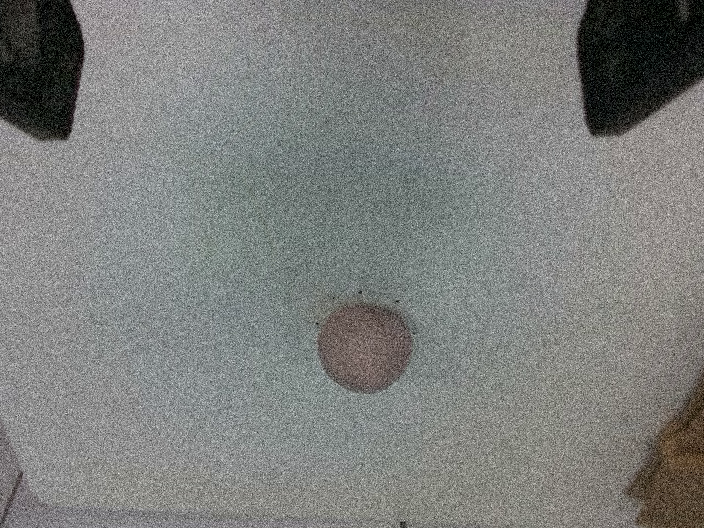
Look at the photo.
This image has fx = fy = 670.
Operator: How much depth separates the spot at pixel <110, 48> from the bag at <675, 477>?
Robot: 194 mm
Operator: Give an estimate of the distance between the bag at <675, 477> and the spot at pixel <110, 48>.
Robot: 549 mm
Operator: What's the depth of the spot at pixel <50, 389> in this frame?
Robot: 585 mm
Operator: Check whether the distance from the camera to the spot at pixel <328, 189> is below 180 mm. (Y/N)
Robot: N
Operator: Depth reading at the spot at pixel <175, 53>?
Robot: 384 mm
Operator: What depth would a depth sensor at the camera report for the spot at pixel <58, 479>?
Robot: 677 mm
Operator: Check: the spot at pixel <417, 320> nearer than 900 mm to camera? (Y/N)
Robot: Y
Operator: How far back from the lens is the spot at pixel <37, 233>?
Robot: 472 mm
